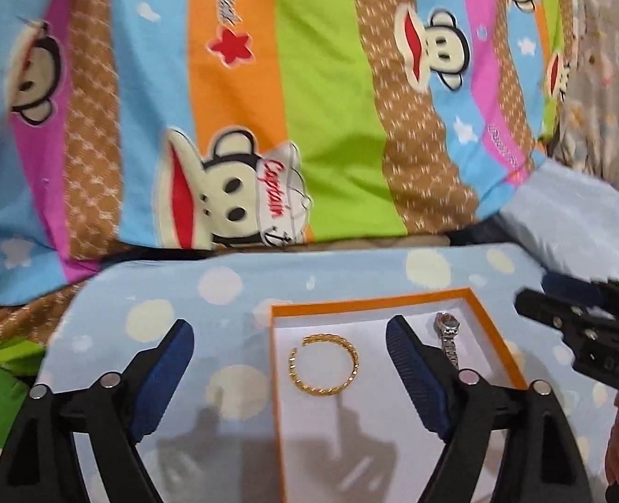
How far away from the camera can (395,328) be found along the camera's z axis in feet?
0.35

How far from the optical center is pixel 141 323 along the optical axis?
23.8 cm

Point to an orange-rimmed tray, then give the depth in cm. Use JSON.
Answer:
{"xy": [381, 304], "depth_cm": 25.6}

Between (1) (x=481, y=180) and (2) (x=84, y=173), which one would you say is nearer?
(2) (x=84, y=173)

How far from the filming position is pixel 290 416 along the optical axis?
7.40 inches

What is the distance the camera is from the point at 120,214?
1.063 ft

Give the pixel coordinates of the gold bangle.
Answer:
(323, 364)

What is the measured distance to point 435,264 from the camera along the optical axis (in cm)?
33.4

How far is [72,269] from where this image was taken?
336 mm

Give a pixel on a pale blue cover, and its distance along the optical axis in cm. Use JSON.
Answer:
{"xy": [213, 292], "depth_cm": 27.8}

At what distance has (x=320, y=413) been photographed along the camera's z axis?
0.19 m

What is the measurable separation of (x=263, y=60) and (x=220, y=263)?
29.2cm

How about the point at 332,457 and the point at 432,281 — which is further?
the point at 432,281

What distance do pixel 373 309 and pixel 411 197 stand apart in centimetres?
23.8

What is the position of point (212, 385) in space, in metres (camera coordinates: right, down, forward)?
(-0.076, 0.108, 0.202)

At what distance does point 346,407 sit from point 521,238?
0.40m

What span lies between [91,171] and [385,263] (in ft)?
1.41

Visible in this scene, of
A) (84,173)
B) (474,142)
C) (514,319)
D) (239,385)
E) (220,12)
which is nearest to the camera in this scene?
(239,385)

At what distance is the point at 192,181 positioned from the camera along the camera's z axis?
32.4 cm

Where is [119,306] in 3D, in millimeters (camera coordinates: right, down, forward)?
(-199, 60, 249)
